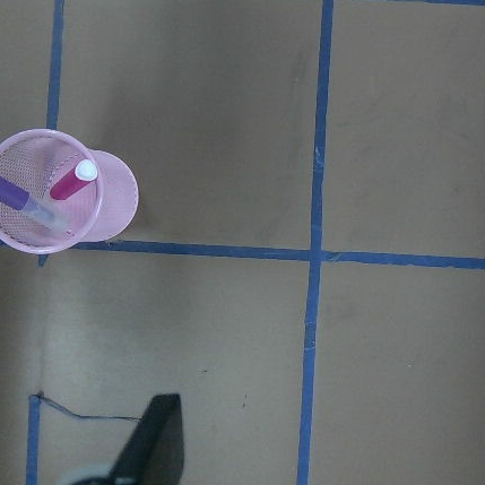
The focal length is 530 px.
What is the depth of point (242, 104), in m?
0.479
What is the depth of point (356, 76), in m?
0.479
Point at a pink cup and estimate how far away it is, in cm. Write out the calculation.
Location: (34, 157)
Opposite edges: (41, 129), (71, 245)
Size in pixels = sqrt((71 - 41)**2 + (245 - 129)**2) = 120 px
True size ~ 8.7 cm
Distance from the camera = focal length * true size / size in pixels = 530 * 8.7 / 120 = 38.4 cm
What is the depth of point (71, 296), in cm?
47.9
